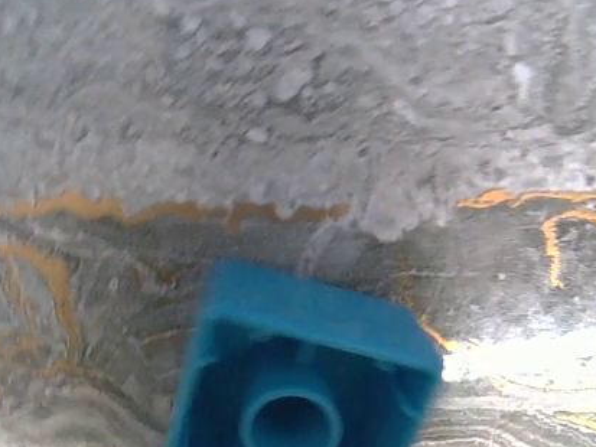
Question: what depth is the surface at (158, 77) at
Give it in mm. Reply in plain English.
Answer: The camera sees the surface at (158, 77) at a depth of 82mm.

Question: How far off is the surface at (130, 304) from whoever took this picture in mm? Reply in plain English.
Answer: Along the camera's viewing axis, the surface at (130, 304) is 91mm out.

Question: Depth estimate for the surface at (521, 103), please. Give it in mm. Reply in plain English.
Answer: The scene depth at the surface at (521, 103) is 87mm.

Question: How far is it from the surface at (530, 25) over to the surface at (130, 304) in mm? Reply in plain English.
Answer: Measured point to point, the surface at (530, 25) and the surface at (130, 304) are 73mm apart.

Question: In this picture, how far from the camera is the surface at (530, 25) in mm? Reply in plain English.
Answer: The estimated depth of the surface at (530, 25) from the camera is 84mm.

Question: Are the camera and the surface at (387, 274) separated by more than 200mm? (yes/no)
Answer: No

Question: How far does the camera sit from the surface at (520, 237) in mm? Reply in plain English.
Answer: Measured from the camera, the surface at (520, 237) is 92mm away.

